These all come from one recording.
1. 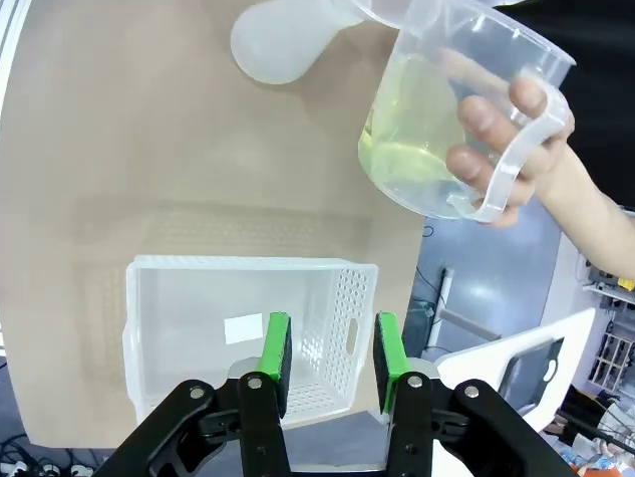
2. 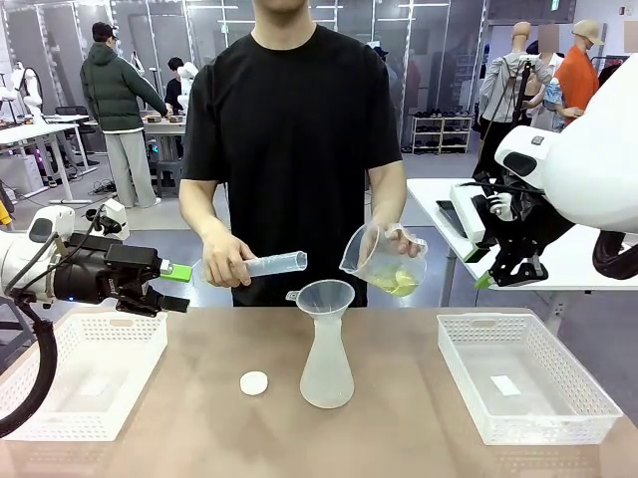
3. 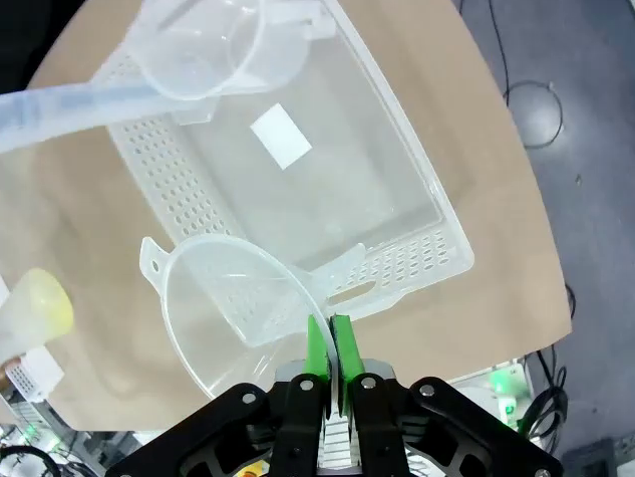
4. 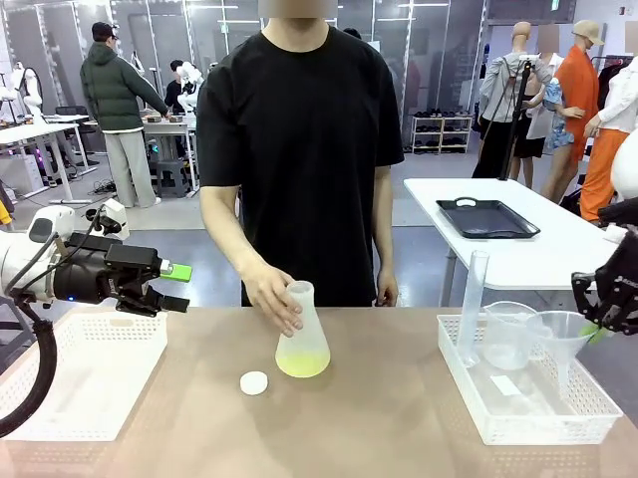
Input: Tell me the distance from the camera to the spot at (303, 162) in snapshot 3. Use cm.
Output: 32.2 cm, roughly.
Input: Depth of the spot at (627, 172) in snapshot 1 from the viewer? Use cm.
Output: The camera is 33.7 cm from the spot at (627, 172) in snapshot 1.
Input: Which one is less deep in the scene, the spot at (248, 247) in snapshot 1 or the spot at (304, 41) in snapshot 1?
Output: Pretty sure it's the spot at (304, 41) in snapshot 1.
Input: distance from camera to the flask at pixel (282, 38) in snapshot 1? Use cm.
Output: I'd say 31.3 cm.
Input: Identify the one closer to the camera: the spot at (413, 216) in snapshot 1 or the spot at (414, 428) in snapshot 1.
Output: The nearer one is the spot at (414, 428) in snapshot 1.
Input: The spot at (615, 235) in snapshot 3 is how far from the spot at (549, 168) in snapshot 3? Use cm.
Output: 36.0 cm or so.
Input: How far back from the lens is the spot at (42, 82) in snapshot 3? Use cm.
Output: The camera is 36.5 cm from the spot at (42, 82) in snapshot 3.
